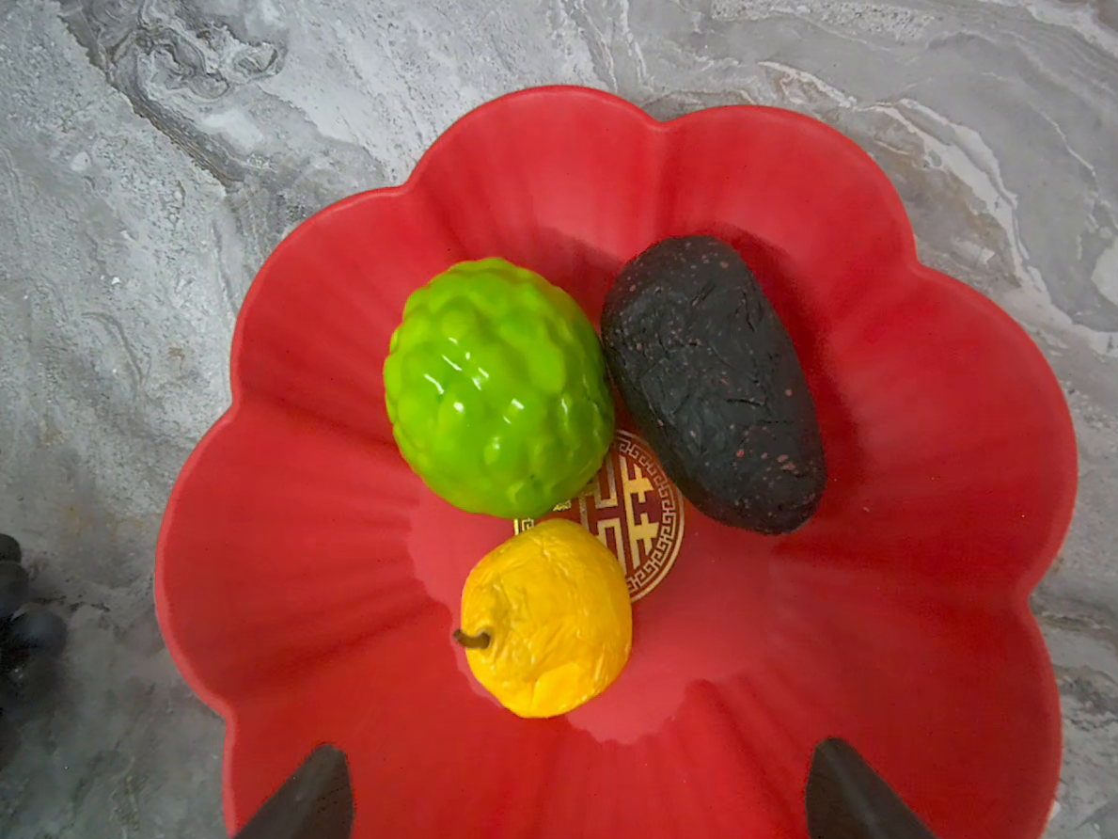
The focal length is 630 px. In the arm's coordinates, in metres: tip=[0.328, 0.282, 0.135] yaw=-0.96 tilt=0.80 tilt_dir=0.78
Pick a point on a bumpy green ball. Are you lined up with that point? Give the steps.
Bumpy green ball: at (496, 388)
Where the gripper would land if it went straight down: (628, 701)
Gap right in the image: about -0.027 m
Gap up in the image: about 0.078 m
Image right, in the arm's axes = (cos(yaw), sin(yaw)) = (cos(-0.96), sin(-0.96)) = (0.574, -0.819)
Image up, in the arm's axes = (-sin(yaw), cos(yaw)) = (0.819, 0.574)
Move = gap right * image right + gap up * image up = -0.027 * (0.574, -0.819) + 0.078 * (0.819, 0.574) = (0.048, 0.067) m
New position = tip + move = (0.328, 0.282) + (0.048, 0.067) = (0.376, 0.349) m
Length of the move = sqrt(0.048^2 + 0.067^2) = 0.082 m
Lined up (within 0.02 m)? 0.082 >= 0.02, so no
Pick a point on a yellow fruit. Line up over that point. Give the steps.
Yellow fruit: at (543, 619)
Where the gripper would land if it went straight down: (628, 701)
Gap right in the image: about -0.017 m
Gap up in the image: about 0.023 m
Image right, in the arm's axes = (cos(yaw), sin(yaw)) = (cos(-0.96), sin(-0.96)) = (0.574, -0.819)
Image up, in the arm's axes = (-sin(yaw), cos(yaw)) = (0.819, 0.574)
Move = gap right * image right + gap up * image up = -0.017 * (0.574, -0.819) + 0.023 * (0.819, 0.574) = (0.009, 0.027) m
New position = tip + move = (0.328, 0.282) + (0.009, 0.027) = (0.337, 0.309) m
Length of the move = sqrt(0.009^2 + 0.027^2) = 0.028 m
Already lined up (within 0.02 m)? 0.028 >= 0.02, so no
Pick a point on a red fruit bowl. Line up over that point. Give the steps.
Red fruit bowl: at (887, 450)
Where the gripper would land if it went straight down: (628, 701)
Gap right in the image: about 0.085 m
Gap up in the image: about 0.070 m
Image right, in the arm's axes = (cos(yaw), sin(yaw)) = (cos(-0.96), sin(-0.96)) = (0.574, -0.819)
Image up, in the arm's axes = (-sin(yaw), cos(yaw)) = (0.819, 0.574)
Move = gap right * image right + gap up * image up = 0.085 * (0.574, -0.819) + 0.070 * (0.819, 0.574) = (0.106, -0.029) m
New position = tip + move = (0.328, 0.282) + (0.106, -0.029) = (0.434, 0.253) m
Length of the move = sqrt(0.106^2 + (-0.029)^2) = 0.110 m
Already lined up (within 0.02 m)? 0.110 >= 0.02, so no
